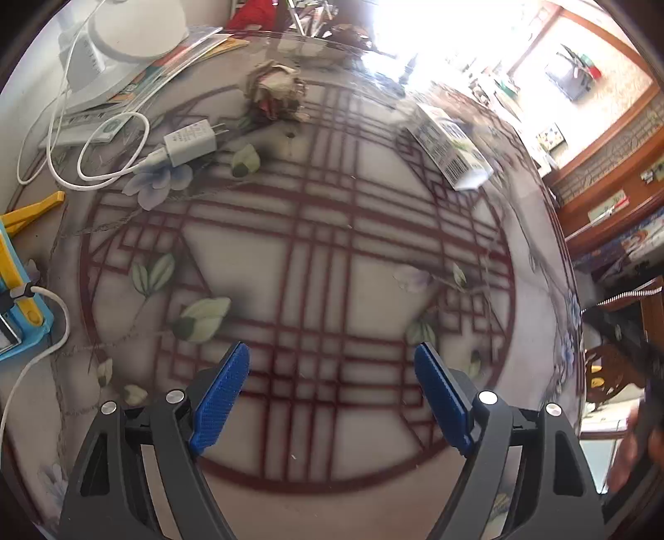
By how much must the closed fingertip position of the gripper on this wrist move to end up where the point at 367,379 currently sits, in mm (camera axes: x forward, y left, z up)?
(30, -24, -32)

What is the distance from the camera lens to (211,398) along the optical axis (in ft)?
0.24

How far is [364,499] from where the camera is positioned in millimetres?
129

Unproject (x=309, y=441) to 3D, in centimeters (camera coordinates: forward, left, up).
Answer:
(13.7, 1.4, -10.1)

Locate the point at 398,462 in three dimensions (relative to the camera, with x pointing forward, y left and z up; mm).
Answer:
(144, -47, -131)

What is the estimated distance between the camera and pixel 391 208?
21.5 cm

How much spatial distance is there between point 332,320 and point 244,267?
2.72 inches

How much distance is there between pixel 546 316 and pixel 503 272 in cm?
10.3

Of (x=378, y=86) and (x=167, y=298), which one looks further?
(x=378, y=86)

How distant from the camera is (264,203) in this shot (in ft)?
0.60

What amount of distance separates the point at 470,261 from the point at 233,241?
0.692 feet

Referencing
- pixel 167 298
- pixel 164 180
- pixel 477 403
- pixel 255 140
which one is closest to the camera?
pixel 477 403

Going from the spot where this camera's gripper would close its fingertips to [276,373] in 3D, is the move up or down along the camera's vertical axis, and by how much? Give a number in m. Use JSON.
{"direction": "down", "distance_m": 0.023}

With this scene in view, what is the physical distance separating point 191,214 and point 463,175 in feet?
0.85

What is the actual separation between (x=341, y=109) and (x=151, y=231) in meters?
0.24

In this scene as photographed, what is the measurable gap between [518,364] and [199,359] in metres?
0.28

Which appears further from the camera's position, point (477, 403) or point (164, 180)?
point (164, 180)

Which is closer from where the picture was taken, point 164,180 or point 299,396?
point 299,396

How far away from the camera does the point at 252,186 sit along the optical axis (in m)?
0.19

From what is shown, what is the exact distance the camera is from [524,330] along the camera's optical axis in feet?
0.71

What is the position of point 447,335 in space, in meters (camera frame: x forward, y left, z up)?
(0.188, -0.093, -0.045)

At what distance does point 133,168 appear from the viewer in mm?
151

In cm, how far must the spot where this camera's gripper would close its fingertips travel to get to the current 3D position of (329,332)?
3.5

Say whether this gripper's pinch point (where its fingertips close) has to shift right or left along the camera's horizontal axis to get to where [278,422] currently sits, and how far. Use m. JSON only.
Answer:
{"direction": "left", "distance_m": 0.033}

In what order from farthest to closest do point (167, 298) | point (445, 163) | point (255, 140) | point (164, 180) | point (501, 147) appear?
point (501, 147) > point (445, 163) > point (255, 140) > point (164, 180) > point (167, 298)

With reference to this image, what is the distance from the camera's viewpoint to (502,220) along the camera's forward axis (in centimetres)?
26.4

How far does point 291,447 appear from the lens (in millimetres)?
133
